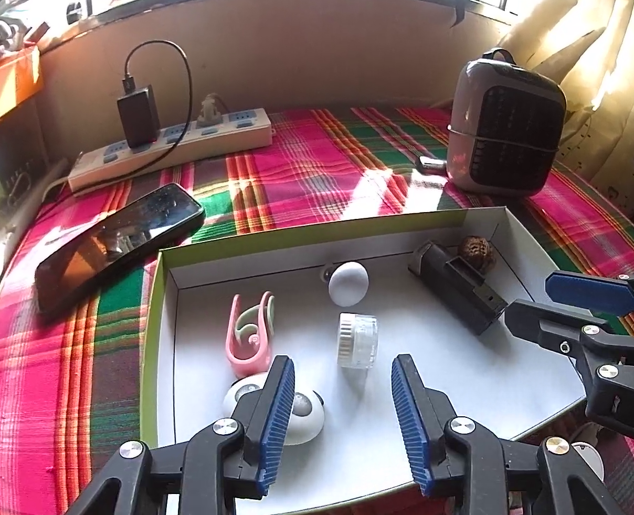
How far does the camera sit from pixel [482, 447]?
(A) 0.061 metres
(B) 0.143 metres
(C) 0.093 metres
(A) 0.061 metres
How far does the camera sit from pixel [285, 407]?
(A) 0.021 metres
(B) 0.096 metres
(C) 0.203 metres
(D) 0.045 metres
(B) 0.096 metres
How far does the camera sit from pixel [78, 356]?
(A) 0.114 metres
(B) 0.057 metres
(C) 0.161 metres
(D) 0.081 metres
(C) 0.161 metres
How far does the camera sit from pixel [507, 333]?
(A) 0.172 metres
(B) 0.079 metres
(A) 0.172 metres
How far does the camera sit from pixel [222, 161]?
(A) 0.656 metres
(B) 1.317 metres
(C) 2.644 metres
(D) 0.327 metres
(D) 0.327 metres
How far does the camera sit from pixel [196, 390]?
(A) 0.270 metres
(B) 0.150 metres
(B) 0.150 metres
